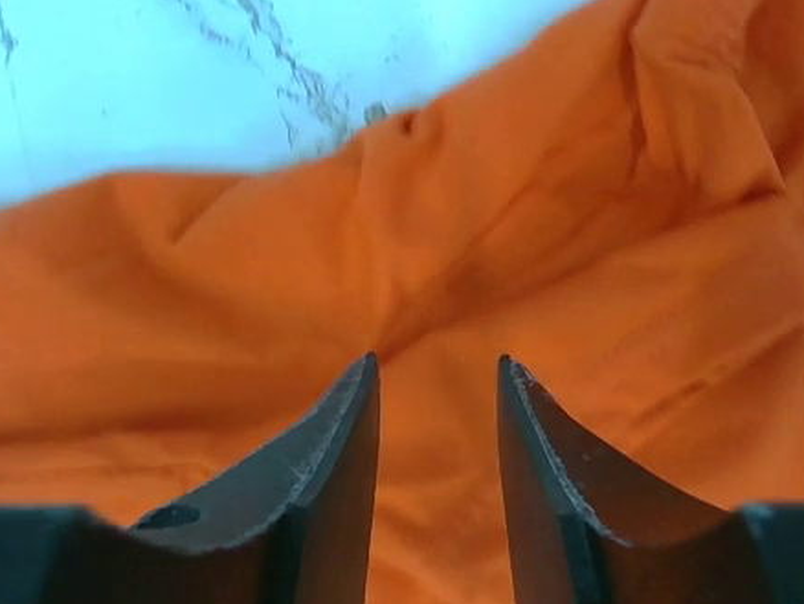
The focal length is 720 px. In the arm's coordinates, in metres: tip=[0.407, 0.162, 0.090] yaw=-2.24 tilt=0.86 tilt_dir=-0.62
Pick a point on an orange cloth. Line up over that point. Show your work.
Orange cloth: at (639, 210)
Going straight down, the gripper lands at: (450, 349)
Gap right in the picture ≈ 0.056 m
Gap up in the picture ≈ 0.039 m
Picture right, in the arm's axes = (cos(yaw), sin(yaw)) = (cos(-2.24), sin(-2.24)) = (-0.620, -0.784)
Picture up, in the arm's axes = (-sin(yaw), cos(yaw)) = (0.784, -0.620)
Move = gap right * picture right + gap up * picture up = 0.056 * (-0.620, -0.784) + 0.039 * (0.784, -0.620) = (-0.004, -0.068) m
New position = tip + move = (0.407, 0.162) + (-0.004, -0.068) = (0.403, 0.094) m
Distance to move = sqrt((-0.004)^2 + (-0.068)^2) = 0.068 m
Lined up already (within 0.02 m)? 0.068 >= 0.02, so no
